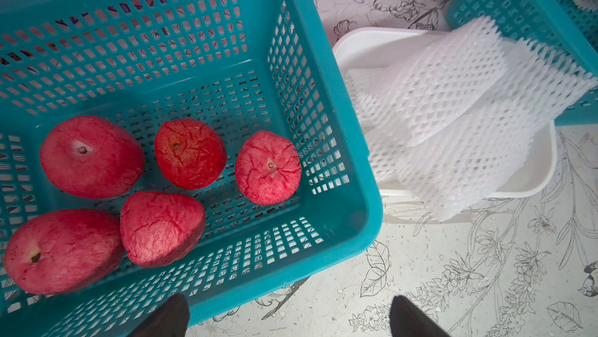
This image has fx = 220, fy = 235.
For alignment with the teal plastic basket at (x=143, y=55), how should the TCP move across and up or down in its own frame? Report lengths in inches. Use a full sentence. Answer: The gripper should go 6.1 inches to the left and 3.6 inches up.
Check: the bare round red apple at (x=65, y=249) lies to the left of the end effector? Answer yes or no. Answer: yes
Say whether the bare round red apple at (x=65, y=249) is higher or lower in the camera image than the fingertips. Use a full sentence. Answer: The bare round red apple at (x=65, y=249) is higher in the camera image.
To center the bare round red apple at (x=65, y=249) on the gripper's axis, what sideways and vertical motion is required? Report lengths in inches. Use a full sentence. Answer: It's 7.2 inches to the left and 1.6 inches down in the gripper's frame.
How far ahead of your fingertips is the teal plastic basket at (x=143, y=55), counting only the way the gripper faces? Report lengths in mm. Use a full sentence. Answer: The approach-axis offset between the TCP and the teal plastic basket at (x=143, y=55) is 201 millimetres.
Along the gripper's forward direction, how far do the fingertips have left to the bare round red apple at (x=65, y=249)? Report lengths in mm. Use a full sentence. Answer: Projected onto the approach axis, the distance from the fingertips to the bare round red apple at (x=65, y=249) comes to 77 millimetres.
